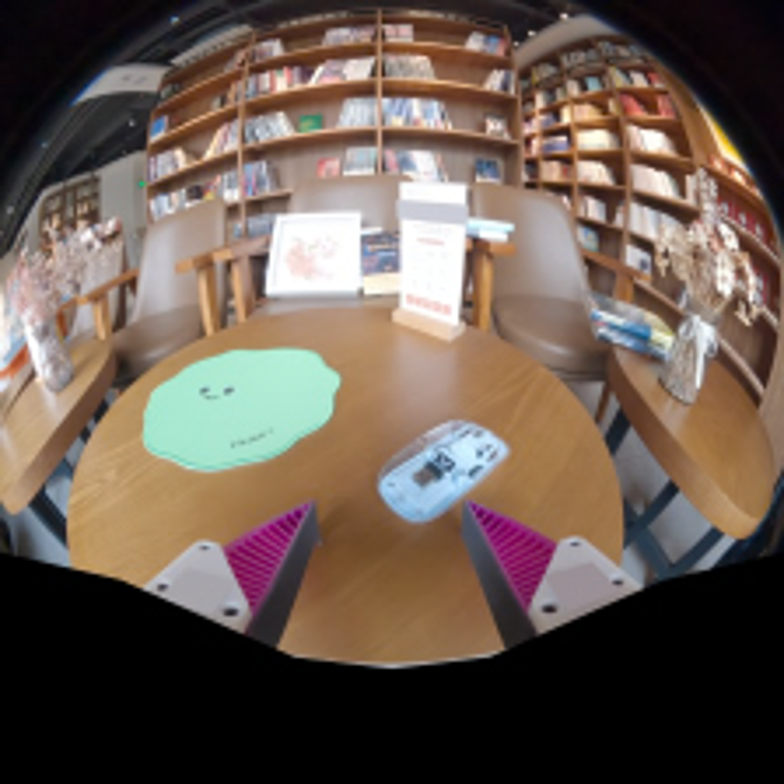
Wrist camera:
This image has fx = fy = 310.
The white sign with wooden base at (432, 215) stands 209 mm high.
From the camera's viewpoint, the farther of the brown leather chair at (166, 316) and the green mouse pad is the brown leather chair.
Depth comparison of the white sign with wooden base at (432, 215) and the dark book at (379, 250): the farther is the dark book.
